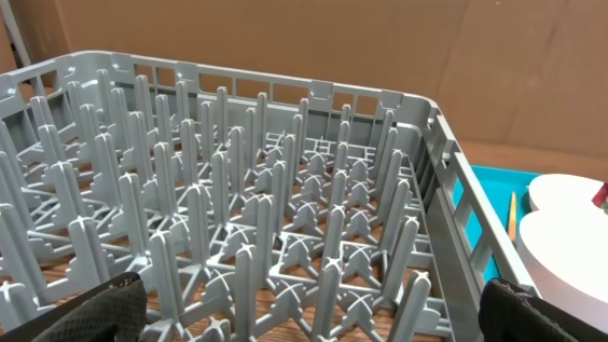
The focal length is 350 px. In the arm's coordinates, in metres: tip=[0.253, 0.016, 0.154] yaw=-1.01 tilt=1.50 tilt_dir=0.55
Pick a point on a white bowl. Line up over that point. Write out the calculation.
White bowl: at (592, 269)
Spot straight below the gripper: below the image
Gap right in the image ≈ 0.245 m
Gap up in the image ≈ 0.140 m
Image right, in the arm's axes = (cos(yaw), sin(yaw)) = (cos(-1.01), sin(-1.01)) = (0.532, -0.847)
Image up, in the arm's axes = (-sin(yaw), cos(yaw)) = (0.847, 0.532)
Move = gap right * image right + gap up * image up = 0.245 * (0.532, -0.847) + 0.140 * (0.847, 0.532) = (0.249, -0.133) m
Target = tip + move = (0.253, 0.016) + (0.249, -0.133) = (0.502, -0.117) m
Distance to move = sqrt(0.249^2 + (-0.133)^2) = 0.282 m
Lined up before moving (within 0.02 m)? 0.282 >= 0.02, so no
